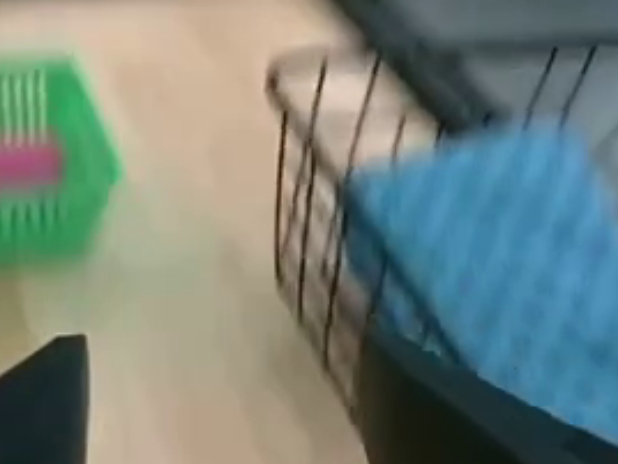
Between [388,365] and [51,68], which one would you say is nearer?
[388,365]

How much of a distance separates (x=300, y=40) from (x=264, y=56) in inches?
1.65

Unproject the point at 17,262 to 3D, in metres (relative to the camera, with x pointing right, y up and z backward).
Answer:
(-0.151, -0.016, -0.366)

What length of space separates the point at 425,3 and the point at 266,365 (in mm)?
2376

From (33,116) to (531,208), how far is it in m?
0.266

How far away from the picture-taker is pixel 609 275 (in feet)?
1.129

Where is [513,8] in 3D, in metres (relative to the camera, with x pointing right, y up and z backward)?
(0.658, 0.748, -2.674)

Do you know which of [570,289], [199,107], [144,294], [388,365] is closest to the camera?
[388,365]

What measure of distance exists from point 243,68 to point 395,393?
1.546ft

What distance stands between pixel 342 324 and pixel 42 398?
321mm

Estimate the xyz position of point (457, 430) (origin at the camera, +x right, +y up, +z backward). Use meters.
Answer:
(0.015, -0.021, -0.082)

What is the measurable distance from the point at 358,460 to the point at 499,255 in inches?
4.26

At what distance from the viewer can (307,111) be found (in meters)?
0.520

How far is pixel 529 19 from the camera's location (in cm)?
262.7

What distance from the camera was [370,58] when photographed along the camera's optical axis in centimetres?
58.8

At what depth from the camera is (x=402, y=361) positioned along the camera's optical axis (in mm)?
97

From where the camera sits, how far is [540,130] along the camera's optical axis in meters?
0.382

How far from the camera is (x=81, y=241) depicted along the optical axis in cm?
37.3

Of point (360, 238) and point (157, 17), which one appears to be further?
point (157, 17)

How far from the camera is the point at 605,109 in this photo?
2.309 metres

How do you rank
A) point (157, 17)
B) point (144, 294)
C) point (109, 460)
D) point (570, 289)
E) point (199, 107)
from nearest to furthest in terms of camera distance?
point (109, 460)
point (570, 289)
point (144, 294)
point (199, 107)
point (157, 17)

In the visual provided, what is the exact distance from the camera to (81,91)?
392mm
